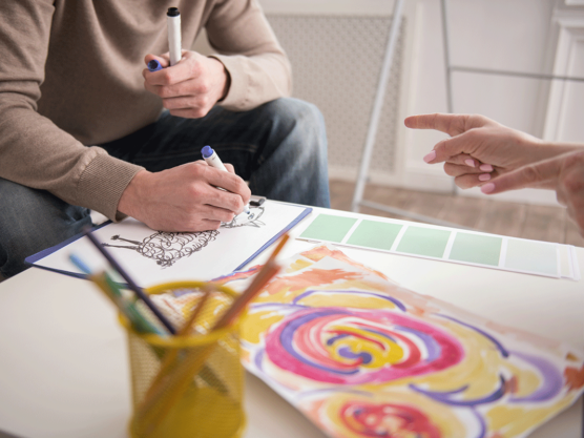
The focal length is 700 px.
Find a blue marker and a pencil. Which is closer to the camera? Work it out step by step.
Blue marker: pixel (215, 164), depth: about 88.6 cm
Pencil: pixel (131, 283), depth: about 56.5 cm
Depths: 56.5 < 88.6
Closer to the camera: pencil
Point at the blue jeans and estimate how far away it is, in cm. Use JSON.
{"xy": [160, 146], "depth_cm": 121.9}
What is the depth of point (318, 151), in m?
1.21
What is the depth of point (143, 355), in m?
0.55
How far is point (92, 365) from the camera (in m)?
0.66
